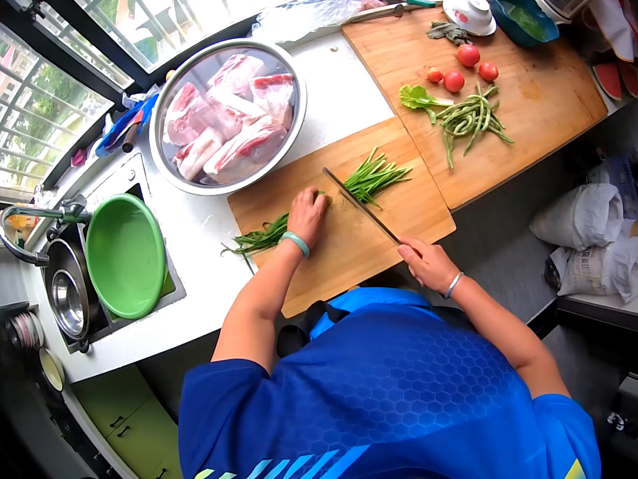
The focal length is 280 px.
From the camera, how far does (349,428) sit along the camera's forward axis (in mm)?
162

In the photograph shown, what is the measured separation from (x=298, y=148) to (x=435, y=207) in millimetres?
344

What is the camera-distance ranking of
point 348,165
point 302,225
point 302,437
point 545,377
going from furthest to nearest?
point 348,165 > point 302,225 > point 545,377 > point 302,437

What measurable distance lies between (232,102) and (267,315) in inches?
16.93

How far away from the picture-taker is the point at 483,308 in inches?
13.78

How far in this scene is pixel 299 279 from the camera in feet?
1.958

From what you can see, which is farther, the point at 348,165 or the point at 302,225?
the point at 348,165

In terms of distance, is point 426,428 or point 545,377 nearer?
point 426,428

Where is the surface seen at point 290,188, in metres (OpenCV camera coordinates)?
(-0.062, -0.108, 0.587)

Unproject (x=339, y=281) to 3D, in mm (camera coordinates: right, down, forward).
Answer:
(43, 89, 588)

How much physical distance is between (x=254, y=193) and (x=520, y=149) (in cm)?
70.4

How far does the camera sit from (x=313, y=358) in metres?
0.232

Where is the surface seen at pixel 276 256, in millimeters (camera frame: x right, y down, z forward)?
(-77, 30, 490)

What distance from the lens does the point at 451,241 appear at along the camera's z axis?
1.698 metres

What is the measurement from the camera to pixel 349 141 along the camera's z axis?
0.583 metres

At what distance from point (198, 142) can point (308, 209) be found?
0.885 ft

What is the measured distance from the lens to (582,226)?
0.918 metres

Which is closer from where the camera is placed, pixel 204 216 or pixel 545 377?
pixel 545 377

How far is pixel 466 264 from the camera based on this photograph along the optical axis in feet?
5.214

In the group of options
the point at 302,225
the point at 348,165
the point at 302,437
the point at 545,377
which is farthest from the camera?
the point at 348,165

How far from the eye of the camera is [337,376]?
21.2 centimetres

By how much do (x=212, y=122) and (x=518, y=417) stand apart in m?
0.692

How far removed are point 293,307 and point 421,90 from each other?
1.900ft
